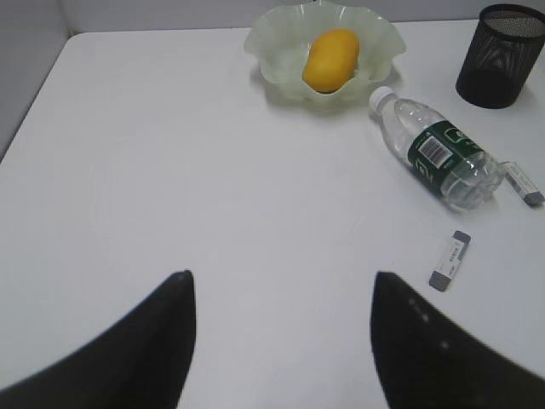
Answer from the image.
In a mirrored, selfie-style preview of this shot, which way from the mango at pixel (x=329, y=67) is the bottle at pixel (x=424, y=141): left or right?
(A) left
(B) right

A

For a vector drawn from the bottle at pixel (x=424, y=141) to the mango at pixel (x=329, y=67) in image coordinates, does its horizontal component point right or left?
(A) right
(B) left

B

